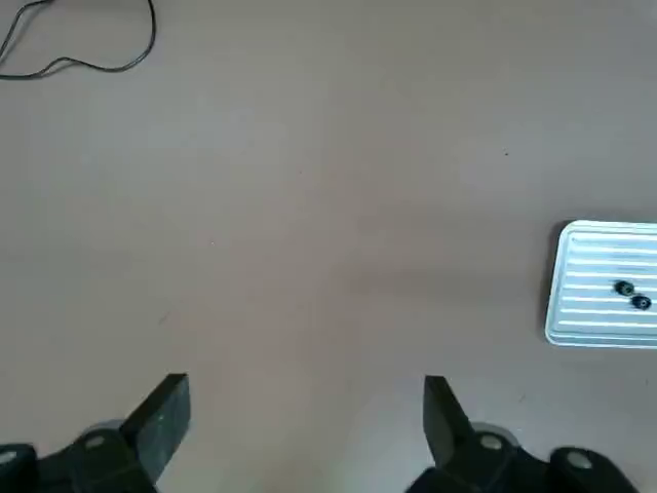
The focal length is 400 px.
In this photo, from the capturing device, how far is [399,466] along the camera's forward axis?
0.678 metres

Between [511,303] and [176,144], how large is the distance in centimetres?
56.2

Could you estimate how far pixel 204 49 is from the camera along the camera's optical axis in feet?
1.803

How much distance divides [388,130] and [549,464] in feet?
1.732

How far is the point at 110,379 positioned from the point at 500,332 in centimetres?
63.5

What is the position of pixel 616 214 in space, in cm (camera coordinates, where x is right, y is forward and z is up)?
(43.3, 59.7, 5.8)

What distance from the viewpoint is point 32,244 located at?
60.0 cm

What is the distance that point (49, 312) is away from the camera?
0.621 meters

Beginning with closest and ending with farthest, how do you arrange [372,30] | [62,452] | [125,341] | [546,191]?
[62,452] < [372,30] < [546,191] < [125,341]

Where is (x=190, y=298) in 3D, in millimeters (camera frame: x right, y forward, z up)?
(-217, 618, -72)

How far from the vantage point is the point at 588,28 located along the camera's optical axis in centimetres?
54.6

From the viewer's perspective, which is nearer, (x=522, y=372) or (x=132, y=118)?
(x=132, y=118)

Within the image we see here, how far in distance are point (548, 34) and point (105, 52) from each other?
2.024 ft

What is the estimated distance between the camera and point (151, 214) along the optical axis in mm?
592

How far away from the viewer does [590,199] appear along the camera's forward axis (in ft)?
1.943

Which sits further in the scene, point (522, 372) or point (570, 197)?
point (522, 372)

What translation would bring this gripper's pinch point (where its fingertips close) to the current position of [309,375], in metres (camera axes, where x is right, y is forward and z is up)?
(-0.025, 0.488, -0.149)

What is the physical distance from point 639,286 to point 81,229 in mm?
860

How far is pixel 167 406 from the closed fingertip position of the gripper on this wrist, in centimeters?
5.4

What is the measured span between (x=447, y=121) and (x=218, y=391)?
1.803 feet

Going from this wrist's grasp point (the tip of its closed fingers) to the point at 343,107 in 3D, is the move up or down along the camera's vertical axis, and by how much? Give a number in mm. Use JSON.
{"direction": "up", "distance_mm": 256}

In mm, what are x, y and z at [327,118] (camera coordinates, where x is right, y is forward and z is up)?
(-3, 568, 191)

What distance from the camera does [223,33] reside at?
1.790 feet

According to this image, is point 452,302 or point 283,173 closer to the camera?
point 283,173

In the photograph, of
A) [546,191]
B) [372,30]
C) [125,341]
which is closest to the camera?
[372,30]

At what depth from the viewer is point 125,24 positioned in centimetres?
54.3

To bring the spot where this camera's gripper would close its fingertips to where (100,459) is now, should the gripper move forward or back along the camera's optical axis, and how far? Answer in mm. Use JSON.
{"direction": "back", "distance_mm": 68}
